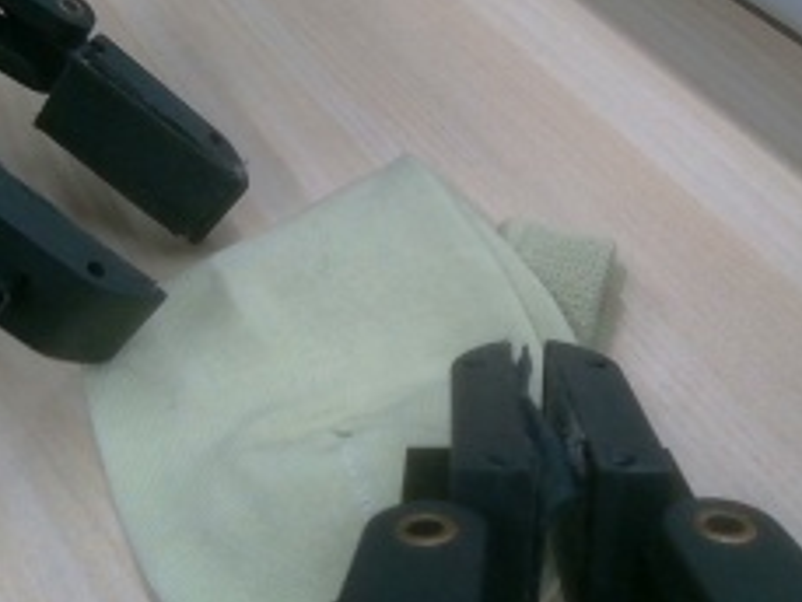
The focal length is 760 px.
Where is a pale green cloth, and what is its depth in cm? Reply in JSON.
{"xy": [264, 400], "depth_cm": 12.9}
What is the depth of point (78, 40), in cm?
14.7
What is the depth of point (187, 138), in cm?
15.7
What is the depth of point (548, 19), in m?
0.207
